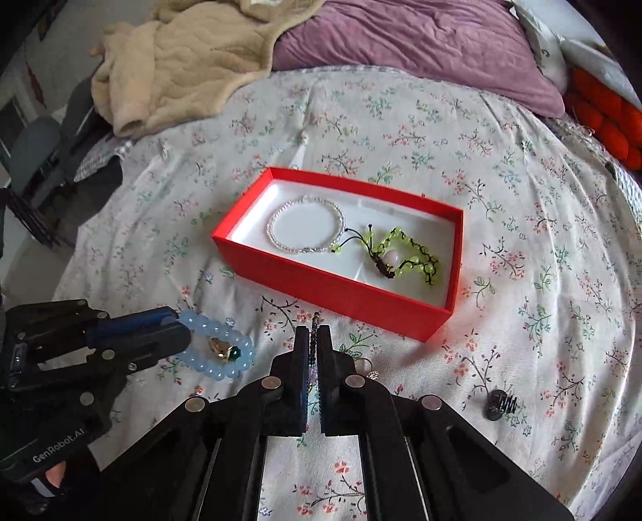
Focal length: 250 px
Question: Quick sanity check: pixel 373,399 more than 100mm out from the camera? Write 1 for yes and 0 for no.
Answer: 0

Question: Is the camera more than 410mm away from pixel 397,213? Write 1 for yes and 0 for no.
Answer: 0

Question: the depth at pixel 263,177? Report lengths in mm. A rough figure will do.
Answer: approx. 216mm

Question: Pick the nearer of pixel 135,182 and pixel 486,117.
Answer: pixel 486,117

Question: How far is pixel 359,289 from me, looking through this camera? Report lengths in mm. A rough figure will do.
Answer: approx. 148mm

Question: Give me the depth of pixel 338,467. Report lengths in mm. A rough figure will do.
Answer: approx. 134mm

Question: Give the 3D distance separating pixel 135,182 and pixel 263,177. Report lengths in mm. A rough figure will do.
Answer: approx. 406mm

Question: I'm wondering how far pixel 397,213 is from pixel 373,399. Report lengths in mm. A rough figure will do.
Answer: approx. 161mm

